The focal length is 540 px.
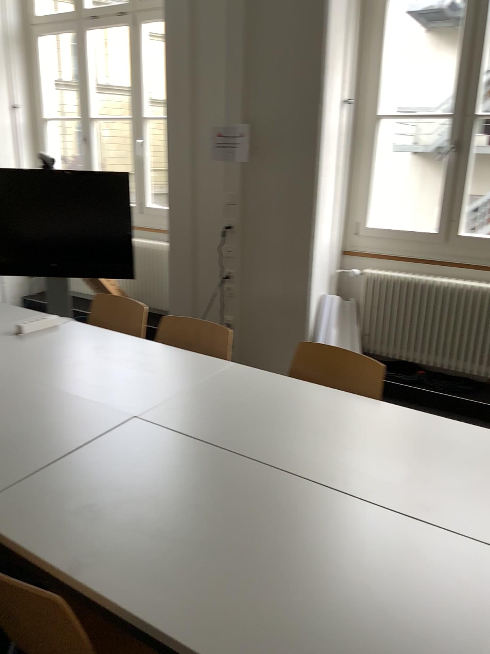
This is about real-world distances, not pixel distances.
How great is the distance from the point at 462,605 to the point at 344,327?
2.84 meters

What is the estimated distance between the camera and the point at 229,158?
354cm

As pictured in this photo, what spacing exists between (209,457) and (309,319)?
2.23 m

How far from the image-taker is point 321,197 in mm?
3520

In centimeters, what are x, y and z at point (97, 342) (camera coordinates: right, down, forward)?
(-67, 10, 249)

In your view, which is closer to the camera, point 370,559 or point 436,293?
point 370,559

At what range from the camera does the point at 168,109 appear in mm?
3840

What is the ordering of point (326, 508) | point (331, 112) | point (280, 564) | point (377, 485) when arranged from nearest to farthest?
point (280, 564), point (326, 508), point (377, 485), point (331, 112)

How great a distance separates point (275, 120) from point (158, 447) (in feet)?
8.23

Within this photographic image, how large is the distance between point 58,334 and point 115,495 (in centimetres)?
136

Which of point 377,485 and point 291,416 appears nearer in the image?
point 377,485

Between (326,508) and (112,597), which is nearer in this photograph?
(112,597)

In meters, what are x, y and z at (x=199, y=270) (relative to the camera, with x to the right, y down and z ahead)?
(-0.33, -0.36, 4.02)

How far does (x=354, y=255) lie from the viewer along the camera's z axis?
12.9ft

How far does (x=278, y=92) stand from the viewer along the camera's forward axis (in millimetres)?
3406

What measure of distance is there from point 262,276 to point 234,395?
1870 mm

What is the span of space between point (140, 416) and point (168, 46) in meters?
2.93

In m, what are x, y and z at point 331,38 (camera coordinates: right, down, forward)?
(0.53, -1.69, 3.27)

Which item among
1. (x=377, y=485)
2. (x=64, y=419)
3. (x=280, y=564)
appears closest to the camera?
(x=280, y=564)

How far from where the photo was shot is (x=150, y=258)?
184 inches

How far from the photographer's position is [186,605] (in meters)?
1.07

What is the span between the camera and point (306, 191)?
3.44m

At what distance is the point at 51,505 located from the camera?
135cm
